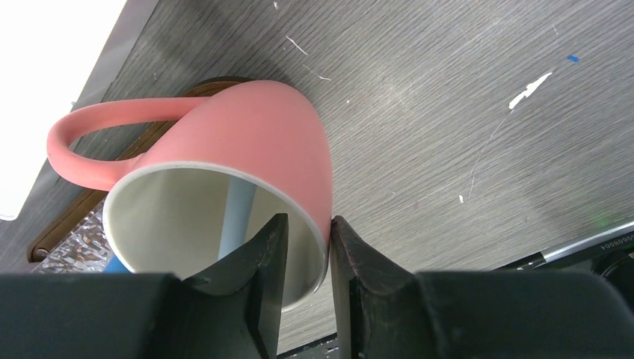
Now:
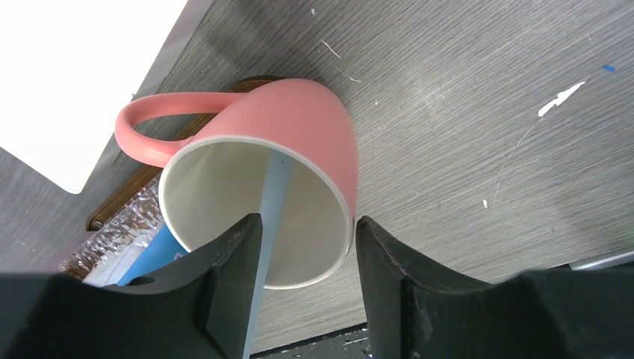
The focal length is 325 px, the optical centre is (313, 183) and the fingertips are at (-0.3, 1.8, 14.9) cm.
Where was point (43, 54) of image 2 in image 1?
out of view
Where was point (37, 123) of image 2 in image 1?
out of view
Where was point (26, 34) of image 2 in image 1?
out of view
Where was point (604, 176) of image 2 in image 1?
[571, 164]
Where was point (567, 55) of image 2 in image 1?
[534, 46]
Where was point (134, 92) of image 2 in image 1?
[74, 100]
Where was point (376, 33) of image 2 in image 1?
[344, 27]
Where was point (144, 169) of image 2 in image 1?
[90, 191]
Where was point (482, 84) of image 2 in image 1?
[454, 78]
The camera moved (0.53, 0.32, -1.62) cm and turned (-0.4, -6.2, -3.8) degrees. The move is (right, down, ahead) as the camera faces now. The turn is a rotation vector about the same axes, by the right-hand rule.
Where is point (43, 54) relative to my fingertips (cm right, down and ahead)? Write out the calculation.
Match in image 1: out of view, so can't triangulate
Depth ≈ 21.3 cm
Right of the camera ≈ -17.9 cm
Down from the camera ≈ -8.6 cm
From the fingertips = (right, down, depth) - fingertips = (-17.9, -8.6, 21.3) - (-0.3, 1.8, 14.9) = (-17.6, -10.4, 6.4) cm
Would the fingertips close on that exact spot? no
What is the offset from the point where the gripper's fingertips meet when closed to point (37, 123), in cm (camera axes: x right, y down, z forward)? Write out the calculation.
Match in image 1: out of view, so can't triangulate
Depth ≈ 24.3 cm
Right of the camera ≈ -20.9 cm
Down from the camera ≈ -4.5 cm
From the fingertips = (right, down, depth) - fingertips = (-20.9, -4.5, 24.3) - (-0.3, 1.8, 14.9) = (-20.6, -6.3, 9.4) cm
Would the fingertips close on that exact spot? no
